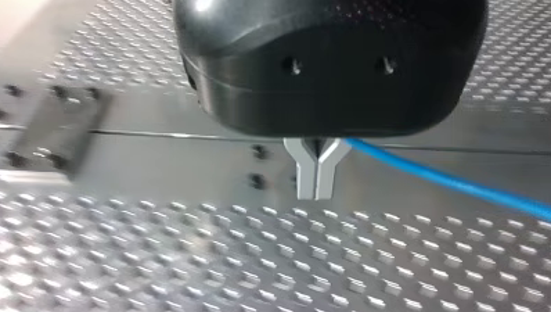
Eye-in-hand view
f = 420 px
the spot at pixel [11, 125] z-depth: 0.334 metres.
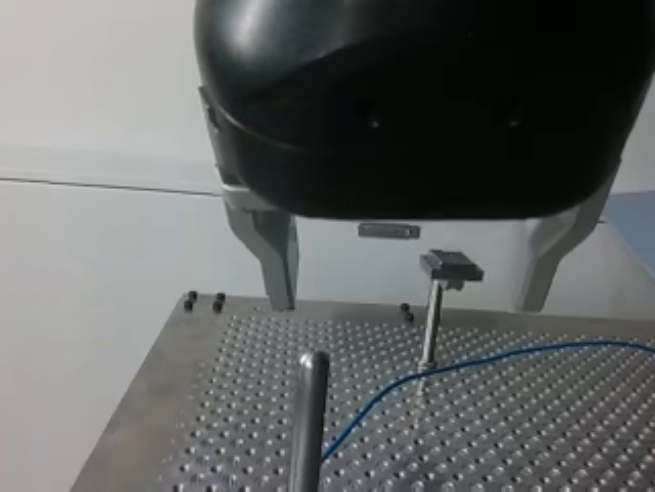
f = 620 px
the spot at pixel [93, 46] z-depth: 1.103 metres.
